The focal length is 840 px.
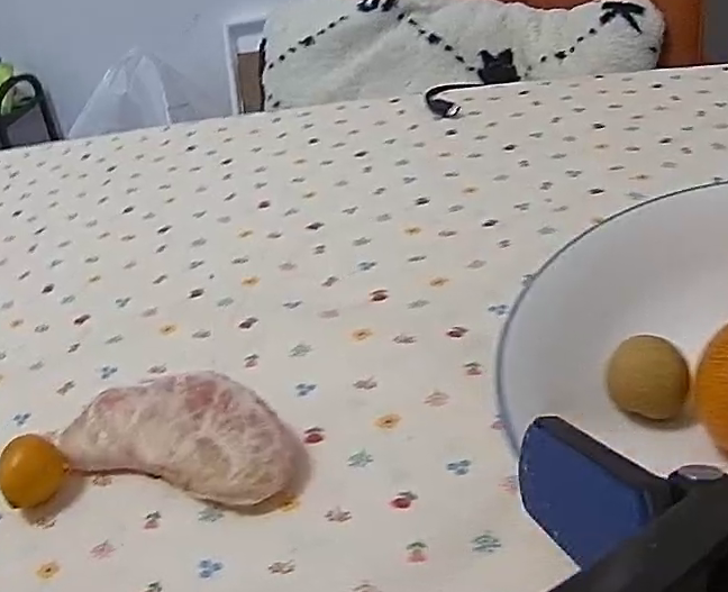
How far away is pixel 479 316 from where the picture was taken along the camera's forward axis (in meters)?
0.339

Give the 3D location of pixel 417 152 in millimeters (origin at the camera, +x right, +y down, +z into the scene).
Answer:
(32, -84, 491)

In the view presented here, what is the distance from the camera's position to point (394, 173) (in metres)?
0.471

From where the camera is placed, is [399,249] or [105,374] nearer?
[105,374]

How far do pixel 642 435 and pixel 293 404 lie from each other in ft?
0.420

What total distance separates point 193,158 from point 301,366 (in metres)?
0.263

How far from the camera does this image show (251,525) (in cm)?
26.2

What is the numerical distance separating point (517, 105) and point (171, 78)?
1378 millimetres

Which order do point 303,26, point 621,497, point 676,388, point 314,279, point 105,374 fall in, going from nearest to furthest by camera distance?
point 621,497, point 676,388, point 105,374, point 314,279, point 303,26

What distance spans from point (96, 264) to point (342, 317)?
16.1 centimetres

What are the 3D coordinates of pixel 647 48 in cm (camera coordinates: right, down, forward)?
(29.2, -24.1, 78.9)

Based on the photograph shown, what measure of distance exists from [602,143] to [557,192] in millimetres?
64

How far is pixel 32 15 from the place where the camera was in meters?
1.867

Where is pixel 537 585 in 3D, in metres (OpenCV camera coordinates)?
(0.050, 0.082, 0.224)

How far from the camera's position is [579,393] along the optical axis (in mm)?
263

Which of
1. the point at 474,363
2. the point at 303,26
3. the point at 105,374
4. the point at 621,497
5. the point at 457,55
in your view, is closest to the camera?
the point at 621,497

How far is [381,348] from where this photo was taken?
33.2cm

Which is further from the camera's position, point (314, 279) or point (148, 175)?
point (148, 175)

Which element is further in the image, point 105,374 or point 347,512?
point 105,374

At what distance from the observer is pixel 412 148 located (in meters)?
0.496

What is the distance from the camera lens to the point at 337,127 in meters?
0.549

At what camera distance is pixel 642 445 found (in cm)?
25.3

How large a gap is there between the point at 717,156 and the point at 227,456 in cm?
29.8
